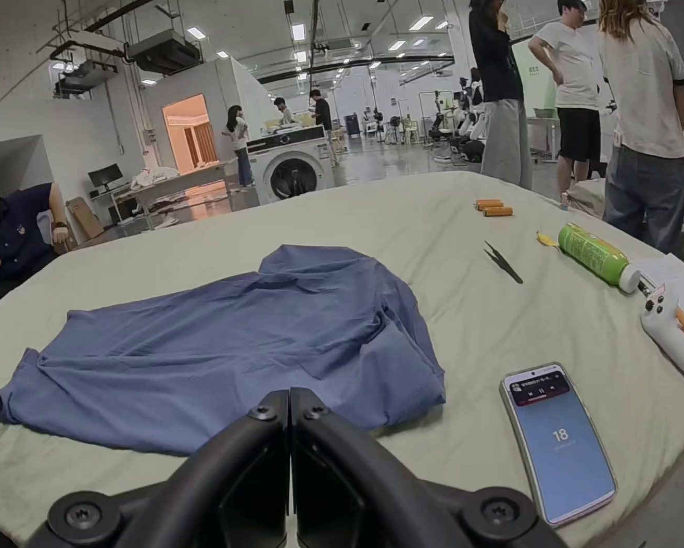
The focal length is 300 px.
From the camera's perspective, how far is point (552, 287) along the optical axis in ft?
1.214

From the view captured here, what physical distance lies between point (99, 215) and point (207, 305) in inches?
254.55

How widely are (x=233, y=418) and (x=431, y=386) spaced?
0.196m

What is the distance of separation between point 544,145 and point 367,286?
5908 mm

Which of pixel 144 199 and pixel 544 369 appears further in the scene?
pixel 144 199

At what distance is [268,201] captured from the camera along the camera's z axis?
2.159 m

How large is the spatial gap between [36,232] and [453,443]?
6.590ft

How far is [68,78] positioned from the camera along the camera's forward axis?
3.239 m

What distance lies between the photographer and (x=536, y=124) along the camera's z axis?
12.972ft

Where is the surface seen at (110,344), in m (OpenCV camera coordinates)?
(-0.382, 0.124, 0.382)

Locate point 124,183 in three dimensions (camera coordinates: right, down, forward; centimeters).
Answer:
(-484.8, -205.2, 521.7)

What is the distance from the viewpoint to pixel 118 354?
1.159 ft

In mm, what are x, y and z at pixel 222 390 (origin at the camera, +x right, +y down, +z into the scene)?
(-131, 133, 299)

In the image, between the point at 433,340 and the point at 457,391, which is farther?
the point at 433,340

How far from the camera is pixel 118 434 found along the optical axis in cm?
23.2

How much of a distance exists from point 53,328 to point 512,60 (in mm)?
2408

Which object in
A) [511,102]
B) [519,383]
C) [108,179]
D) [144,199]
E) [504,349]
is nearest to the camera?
[519,383]

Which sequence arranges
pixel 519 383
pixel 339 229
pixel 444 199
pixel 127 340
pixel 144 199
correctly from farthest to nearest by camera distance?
pixel 144 199 > pixel 444 199 > pixel 339 229 > pixel 127 340 > pixel 519 383

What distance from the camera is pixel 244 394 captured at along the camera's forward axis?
292 mm

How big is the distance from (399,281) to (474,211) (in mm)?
413

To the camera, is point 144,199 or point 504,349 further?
point 144,199

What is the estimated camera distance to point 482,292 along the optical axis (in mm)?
394

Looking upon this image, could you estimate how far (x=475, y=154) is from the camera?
4.272 metres
